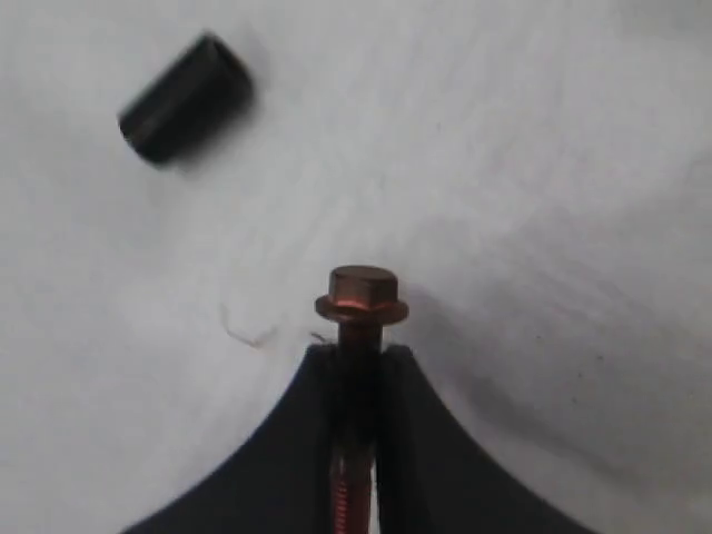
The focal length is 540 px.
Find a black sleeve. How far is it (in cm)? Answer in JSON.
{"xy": [183, 101], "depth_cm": 13.2}
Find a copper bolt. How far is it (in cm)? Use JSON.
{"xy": [361, 298], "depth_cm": 10.4}
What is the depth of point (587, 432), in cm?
12.7
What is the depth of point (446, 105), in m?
0.130
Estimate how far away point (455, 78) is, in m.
0.129
